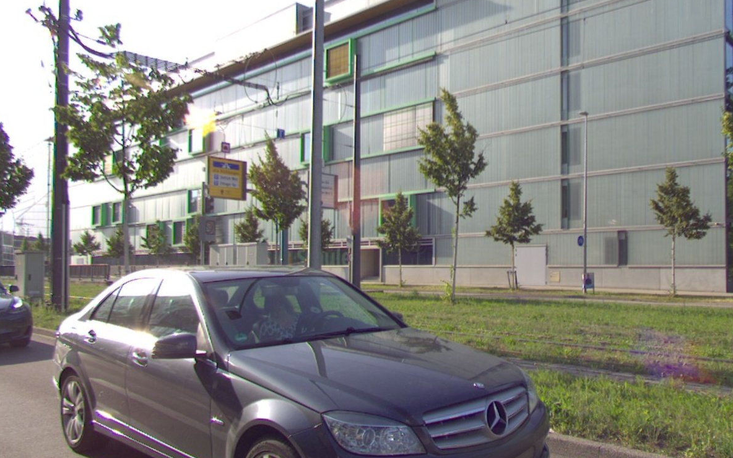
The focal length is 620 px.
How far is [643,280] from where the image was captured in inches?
1426

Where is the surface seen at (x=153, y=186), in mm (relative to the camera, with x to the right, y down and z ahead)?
(-4280, -825, 13110)

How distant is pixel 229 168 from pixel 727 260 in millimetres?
29172

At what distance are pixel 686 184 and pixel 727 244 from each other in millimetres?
4103

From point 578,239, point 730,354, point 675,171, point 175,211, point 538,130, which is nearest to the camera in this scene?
point 730,354

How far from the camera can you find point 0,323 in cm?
1059

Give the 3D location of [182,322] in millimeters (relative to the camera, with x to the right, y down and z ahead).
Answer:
(-1346, 675, 4725)

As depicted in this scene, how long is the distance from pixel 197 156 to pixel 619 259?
54368mm

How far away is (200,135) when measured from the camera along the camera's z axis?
75.9 m

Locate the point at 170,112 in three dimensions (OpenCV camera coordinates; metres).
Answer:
(-4.06, -2.35, 13.54)

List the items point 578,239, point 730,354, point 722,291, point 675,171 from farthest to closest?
point 578,239, point 722,291, point 675,171, point 730,354

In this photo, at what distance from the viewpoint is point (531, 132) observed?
4289cm

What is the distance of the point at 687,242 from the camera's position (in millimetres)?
34573

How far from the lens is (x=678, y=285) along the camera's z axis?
34609mm

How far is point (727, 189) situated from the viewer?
3354cm

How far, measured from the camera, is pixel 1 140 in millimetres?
20677

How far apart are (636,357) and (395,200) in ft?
141

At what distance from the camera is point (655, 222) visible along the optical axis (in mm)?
35993

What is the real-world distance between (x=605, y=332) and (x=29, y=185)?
61.3 feet

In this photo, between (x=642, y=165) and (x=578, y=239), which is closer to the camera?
(x=642, y=165)

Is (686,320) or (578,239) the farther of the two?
(578,239)

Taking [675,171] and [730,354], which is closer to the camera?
[730,354]

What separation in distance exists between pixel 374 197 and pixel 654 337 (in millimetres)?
43813
